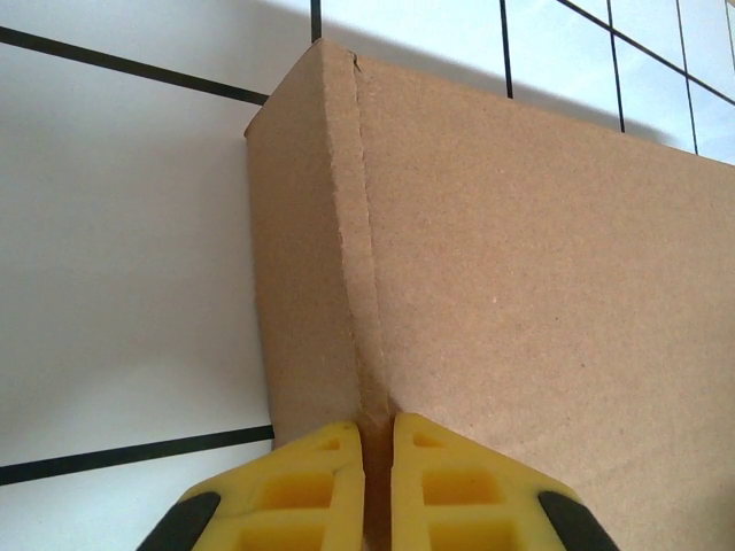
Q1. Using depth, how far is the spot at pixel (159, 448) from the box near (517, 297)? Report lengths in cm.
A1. 10.0 cm

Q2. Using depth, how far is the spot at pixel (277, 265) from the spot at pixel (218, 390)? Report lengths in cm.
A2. 3.9 cm

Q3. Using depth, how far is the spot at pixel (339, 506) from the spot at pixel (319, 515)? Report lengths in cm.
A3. 0.3 cm

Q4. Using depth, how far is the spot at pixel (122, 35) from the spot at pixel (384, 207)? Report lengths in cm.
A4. 8.8 cm

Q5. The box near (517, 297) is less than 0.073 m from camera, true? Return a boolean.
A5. false

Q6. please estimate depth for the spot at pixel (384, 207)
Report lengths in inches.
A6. 3.9 in

